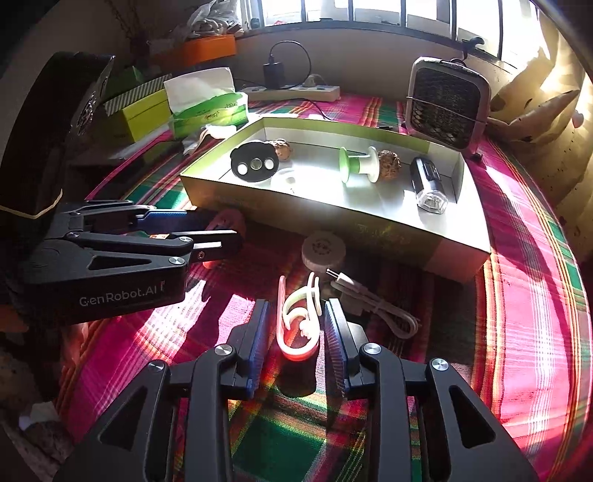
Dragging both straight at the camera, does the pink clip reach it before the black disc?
yes
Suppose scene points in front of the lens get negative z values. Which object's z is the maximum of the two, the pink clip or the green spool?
the pink clip
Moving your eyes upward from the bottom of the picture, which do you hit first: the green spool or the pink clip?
the pink clip
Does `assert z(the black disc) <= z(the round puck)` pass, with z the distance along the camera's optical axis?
no
